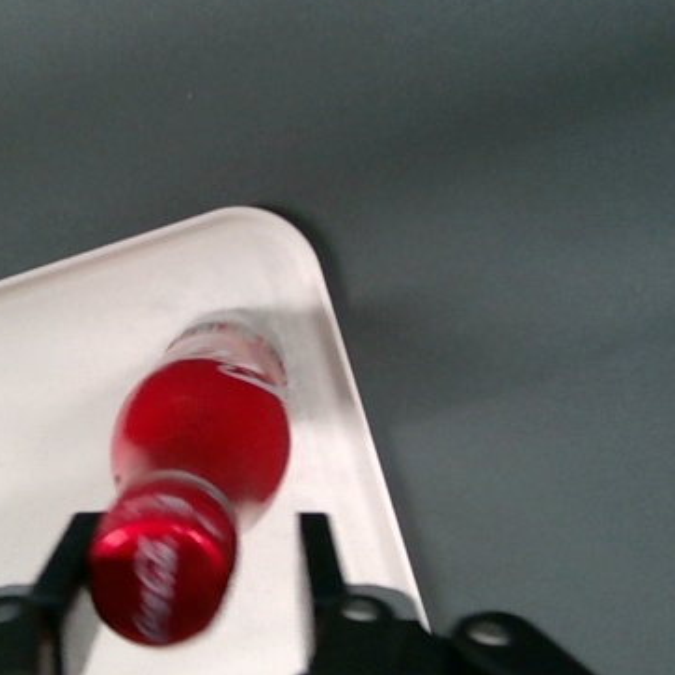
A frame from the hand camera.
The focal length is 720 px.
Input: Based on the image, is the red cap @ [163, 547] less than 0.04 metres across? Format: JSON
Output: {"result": true}
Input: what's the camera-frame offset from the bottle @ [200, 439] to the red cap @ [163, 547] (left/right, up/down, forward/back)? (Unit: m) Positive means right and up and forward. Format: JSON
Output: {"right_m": -0.004, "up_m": -0.009, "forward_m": -0.046}
